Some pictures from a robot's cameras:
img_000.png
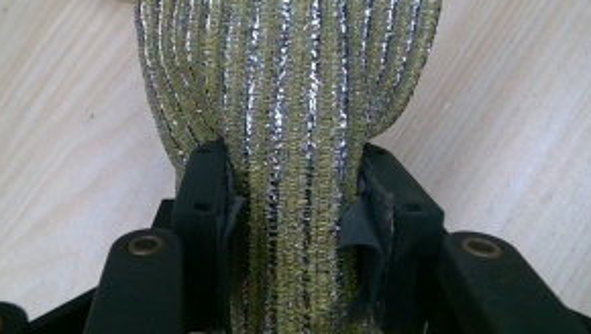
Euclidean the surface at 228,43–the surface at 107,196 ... 12cm
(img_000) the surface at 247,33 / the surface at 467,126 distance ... 12cm
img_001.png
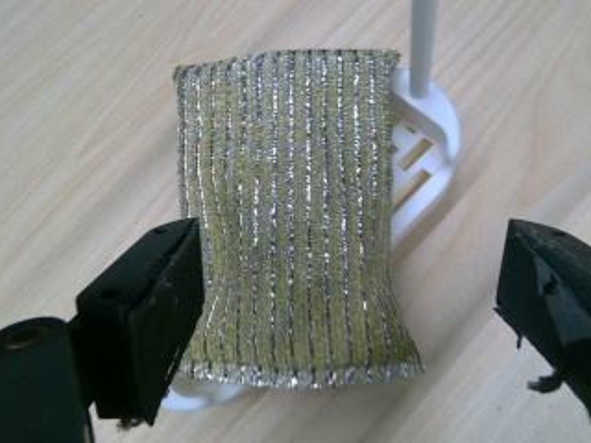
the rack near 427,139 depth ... 16cm
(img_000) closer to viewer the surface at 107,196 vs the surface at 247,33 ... The surface at 247,33
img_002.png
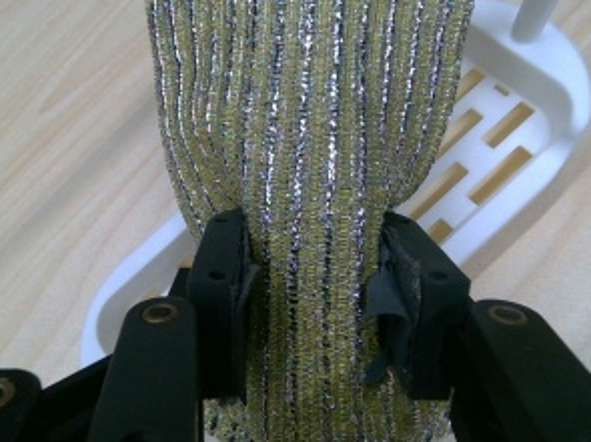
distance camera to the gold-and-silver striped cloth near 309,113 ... 9cm
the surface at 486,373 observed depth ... 6cm
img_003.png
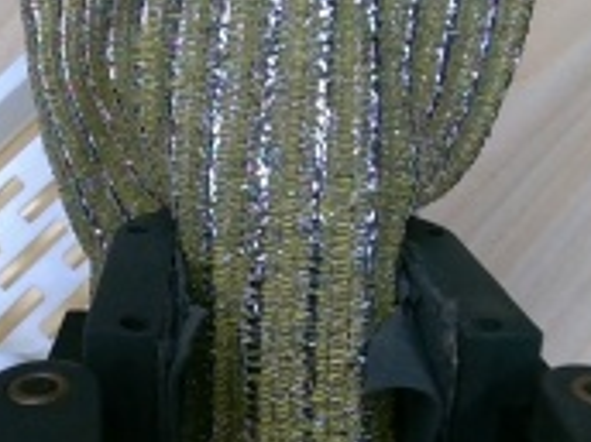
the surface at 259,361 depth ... 9cm
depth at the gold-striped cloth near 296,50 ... 9cm
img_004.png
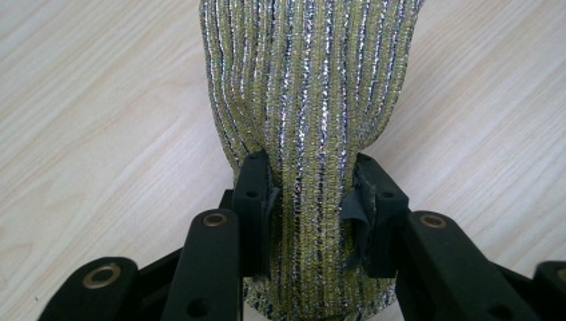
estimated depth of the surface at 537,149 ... 14cm
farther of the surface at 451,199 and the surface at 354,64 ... The surface at 451,199
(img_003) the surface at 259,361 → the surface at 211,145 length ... 3cm
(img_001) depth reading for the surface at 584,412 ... 14cm
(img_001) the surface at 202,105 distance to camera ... 16cm
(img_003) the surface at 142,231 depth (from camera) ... 9cm
